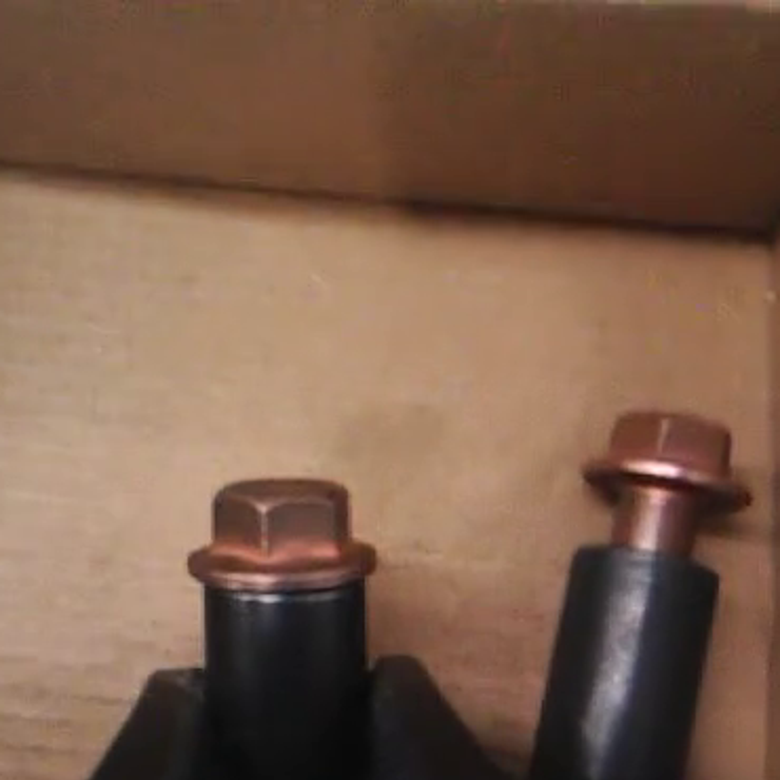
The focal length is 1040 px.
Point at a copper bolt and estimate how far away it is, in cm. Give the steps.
Position in the image: (665, 473)
Endpoints: (639, 412), (692, 538)
Size in the image = sqrt((692 - 639)^2 + (538 - 412)^2) = 137 px
Real size: about 1.8 cm
Distance from the camera = focal length * real size / size in the image = 1040 * 1.8 / 137 = 13.7 cm
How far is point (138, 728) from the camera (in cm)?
11.1
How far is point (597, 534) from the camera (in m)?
0.151
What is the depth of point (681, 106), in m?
0.133
